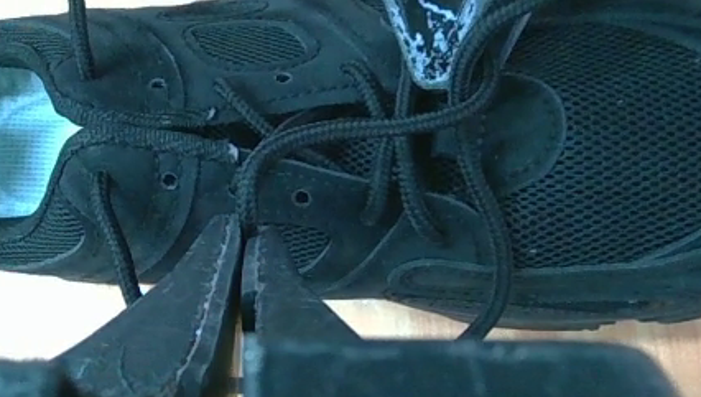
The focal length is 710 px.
Q1. Give me the range from the camera to point [436, 112]. Give it in meters. Reply in plain English.
A1. The depth of point [436, 112] is 0.156 meters.

Q2. Point [160, 170] and point [517, 322]: which is further from the camera? Reply in plain English.
A2. Looking at point [160, 170] and point [517, 322], the one further back is point [517, 322].

Q3. Is point [227, 351] nearer to the point the photo was taken from than point [415, 177]? True or false?
A3. true

Q4. How far away does point [160, 331] sit from the point where this was shot (meters)? Reply in plain English.
A4. In camera coordinates, point [160, 331] has a depth of 0.086 meters.

Q5. distance camera point [142, 182]
Give it in meters. Reply in plain English.
A5. Relative to the camera, point [142, 182] sits at a depth of 0.156 meters.

